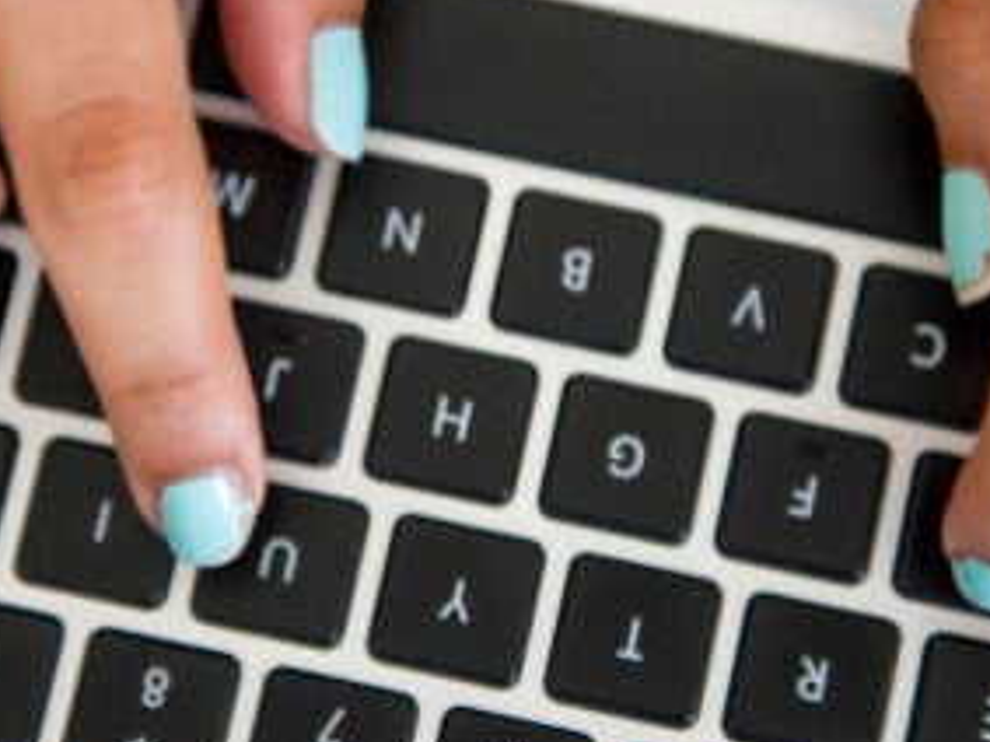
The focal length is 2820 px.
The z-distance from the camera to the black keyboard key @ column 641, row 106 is 28.1 centimetres.
